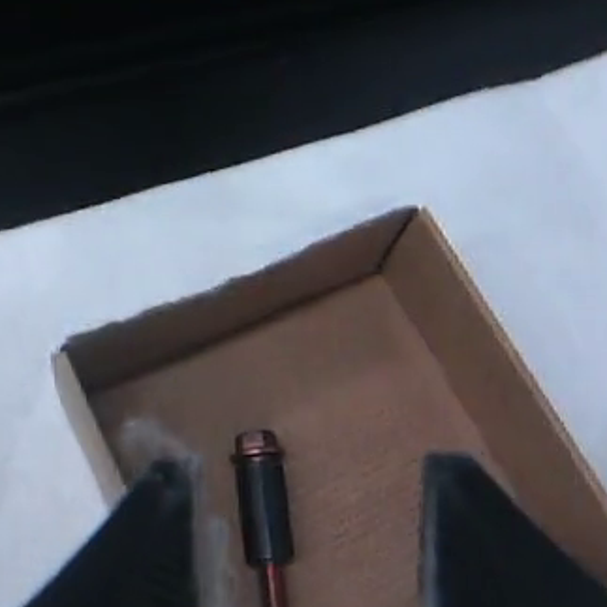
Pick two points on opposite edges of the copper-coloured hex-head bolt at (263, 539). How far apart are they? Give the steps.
Physical span ≈ 1.8 cm
Edges: (243, 542), (291, 537)
Span in pixels = √((291 − 243)² + (542 − 537)²) = 48 px
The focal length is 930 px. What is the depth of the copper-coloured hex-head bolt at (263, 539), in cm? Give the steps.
Depth = focal length × physical span / span in pixels = 930 × 1.8 / 48 = 34.9 cm
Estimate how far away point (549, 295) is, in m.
0.411
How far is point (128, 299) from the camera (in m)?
0.376
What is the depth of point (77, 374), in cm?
33.7
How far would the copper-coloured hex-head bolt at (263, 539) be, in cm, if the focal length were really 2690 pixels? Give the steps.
Depth = focal length × physical span / span in pixels = 2690 × 1.8 / 48 = 100.9 cm
